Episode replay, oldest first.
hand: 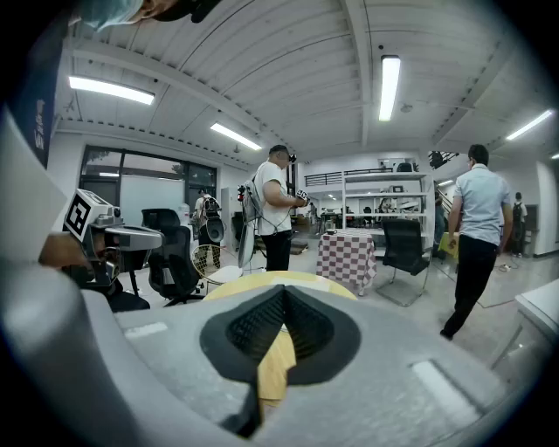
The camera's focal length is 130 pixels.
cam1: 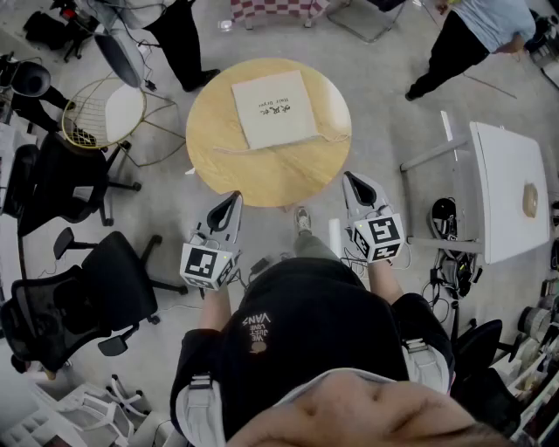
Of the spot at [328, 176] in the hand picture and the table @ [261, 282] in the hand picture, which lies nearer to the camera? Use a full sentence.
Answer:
Comparing the spot at [328, 176] in the hand picture with the table @ [261, 282] in the hand picture, the nearer to the camera is the table @ [261, 282] in the hand picture.
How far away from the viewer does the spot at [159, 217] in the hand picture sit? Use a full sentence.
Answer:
From where the picture was taken, the spot at [159, 217] in the hand picture is about 2.6 feet away.
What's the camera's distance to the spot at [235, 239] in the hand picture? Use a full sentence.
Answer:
The spot at [235, 239] in the hand picture sits 13.0 feet from the camera.
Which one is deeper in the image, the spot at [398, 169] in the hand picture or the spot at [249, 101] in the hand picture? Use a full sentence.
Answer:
Between the spot at [249, 101] in the hand picture and the spot at [398, 169] in the hand picture, the greater distance from the camera belongs to the spot at [398, 169] in the hand picture.
